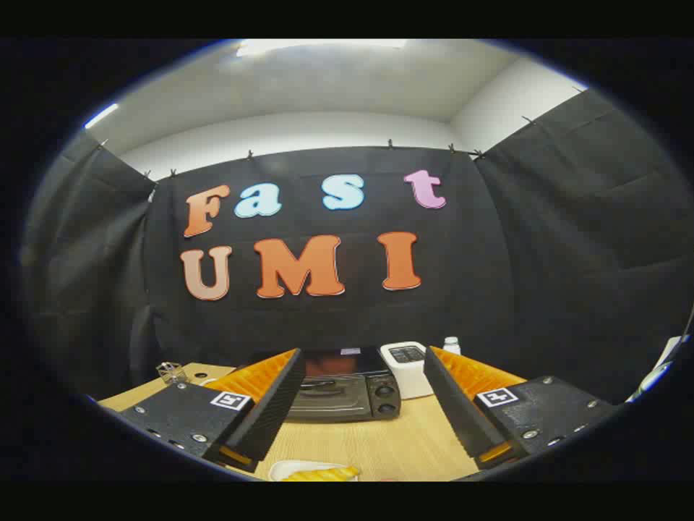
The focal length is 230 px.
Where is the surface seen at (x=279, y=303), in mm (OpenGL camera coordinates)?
(-266, -190, -870)

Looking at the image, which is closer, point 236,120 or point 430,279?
point 430,279

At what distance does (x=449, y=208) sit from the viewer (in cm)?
98.0

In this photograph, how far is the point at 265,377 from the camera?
0.104 m

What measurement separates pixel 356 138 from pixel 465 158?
809mm

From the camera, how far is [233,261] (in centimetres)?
89.5

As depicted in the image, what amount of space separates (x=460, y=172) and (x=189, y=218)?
1.407m

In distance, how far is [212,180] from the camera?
986 millimetres

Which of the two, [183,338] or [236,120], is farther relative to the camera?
[236,120]

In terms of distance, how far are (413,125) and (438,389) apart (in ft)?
6.941

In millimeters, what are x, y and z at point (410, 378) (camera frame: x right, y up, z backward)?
(140, -305, -449)

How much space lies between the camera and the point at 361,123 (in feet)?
5.057

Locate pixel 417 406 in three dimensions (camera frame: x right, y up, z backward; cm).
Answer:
(14.9, -37.2, -40.0)

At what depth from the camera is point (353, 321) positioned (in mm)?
861

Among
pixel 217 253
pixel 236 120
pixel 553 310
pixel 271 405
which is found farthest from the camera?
pixel 236 120

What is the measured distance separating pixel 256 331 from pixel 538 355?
3.934 feet

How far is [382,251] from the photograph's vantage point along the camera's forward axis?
91.9 centimetres

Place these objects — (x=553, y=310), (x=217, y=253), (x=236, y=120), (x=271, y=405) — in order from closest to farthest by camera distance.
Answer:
(x=271, y=405)
(x=553, y=310)
(x=217, y=253)
(x=236, y=120)

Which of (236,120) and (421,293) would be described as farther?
(236,120)

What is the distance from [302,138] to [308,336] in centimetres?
147.3

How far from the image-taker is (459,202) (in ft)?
3.247

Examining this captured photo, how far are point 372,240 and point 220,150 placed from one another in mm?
1438

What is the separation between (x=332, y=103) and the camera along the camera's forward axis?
1502 millimetres
